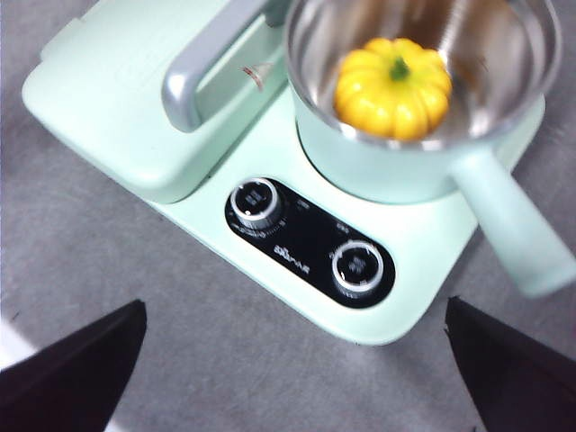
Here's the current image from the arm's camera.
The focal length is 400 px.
The spot at (314, 198) is at a depth of 0.30 m.
The pumpkin at (393, 87) is at a depth of 0.26 m.
The spot at (94, 157) is at a depth of 0.30 m.
